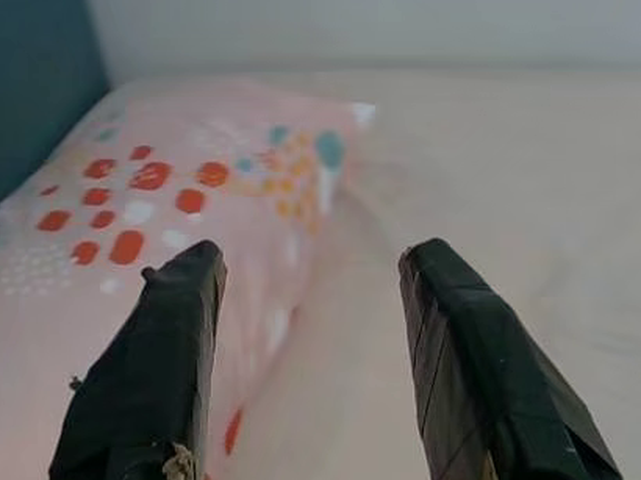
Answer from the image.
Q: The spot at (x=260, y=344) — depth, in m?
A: That's 0.505m.
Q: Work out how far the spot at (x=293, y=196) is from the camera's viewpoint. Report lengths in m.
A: 0.579m from the camera.
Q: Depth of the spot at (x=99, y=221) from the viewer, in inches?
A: Roughly 19.4in from the viewpoint.
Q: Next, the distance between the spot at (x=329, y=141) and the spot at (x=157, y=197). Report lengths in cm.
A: About 21.3cm.
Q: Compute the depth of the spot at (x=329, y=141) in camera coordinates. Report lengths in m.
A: Around 0.658m.
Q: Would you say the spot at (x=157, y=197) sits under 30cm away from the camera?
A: No
